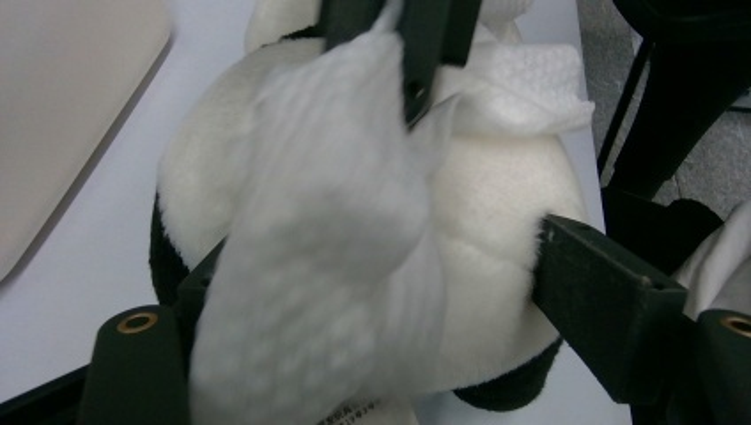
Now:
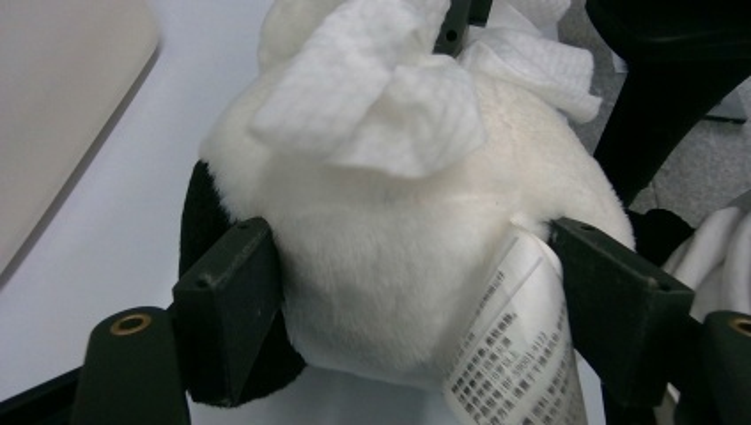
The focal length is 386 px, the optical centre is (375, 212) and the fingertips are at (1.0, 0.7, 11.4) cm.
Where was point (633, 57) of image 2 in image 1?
[656, 38]
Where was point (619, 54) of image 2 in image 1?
[640, 33]
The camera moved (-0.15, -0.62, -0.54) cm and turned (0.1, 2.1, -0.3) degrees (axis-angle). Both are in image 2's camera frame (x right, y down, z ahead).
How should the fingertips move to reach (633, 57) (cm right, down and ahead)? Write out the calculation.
Same point in image 1: (656, 38)
Lens distortion: small
Corrected for the turn = (656, 38) rotated by (-0.1, -2.1, 0.3) degrees = (636, 45)
Parallax in y = 45 − 57 = -12 px
Pixels from centre = 45 − 212 = -167 px
Depth = (focal length × move down − pixels from centre × move ahead) / parallax = (386 × (-0.62) − (-167) × (-0.54)) / (-12) = (-239.32 − 90.18) / (-12) = -329.5 / (-12) = 27.5 cm
Right of the camera ≈ 18.6 cm
Down from the camera ≈ -11.2 cm
From the fingertips = (right, down, depth) − fingertips = (18.6, -11.2, 27.5) − (1.0, 0.7, 11.4) = (17.6, -11.9, 16.1) cm
Between the fingers? no
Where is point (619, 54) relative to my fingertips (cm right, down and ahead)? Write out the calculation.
Same point in image 1: (640, 33)
Lens distortion: small, but the shift is too small to rely on once the turn is undone
Depth by eye ≈ 27.9 cm
Right of the camera ≈ 17.8 cm
Down from the camera ≈ -11.6 cm
From the fingertips = (right, down, depth) − fingertips = (17.8, -11.6, 27.9) − (1.0, 0.7, 11.4) = (16.8, -12.3, 16.5) cm
Between the fingers? no
